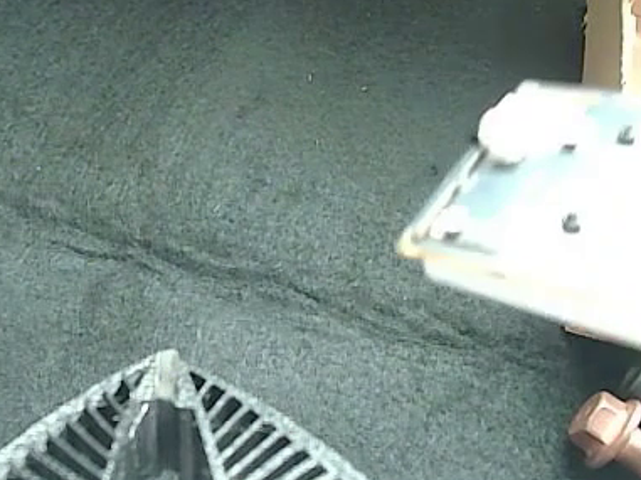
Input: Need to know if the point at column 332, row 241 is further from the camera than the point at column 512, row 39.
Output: No.
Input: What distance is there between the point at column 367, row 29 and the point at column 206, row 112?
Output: Approx. 0.066 m.
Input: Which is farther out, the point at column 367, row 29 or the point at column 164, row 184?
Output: The point at column 367, row 29.
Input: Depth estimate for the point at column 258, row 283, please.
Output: Approx. 0.202 m.
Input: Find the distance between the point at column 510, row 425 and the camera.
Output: Approx. 0.198 m.
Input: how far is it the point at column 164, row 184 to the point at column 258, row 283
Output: Approx. 0.039 m.
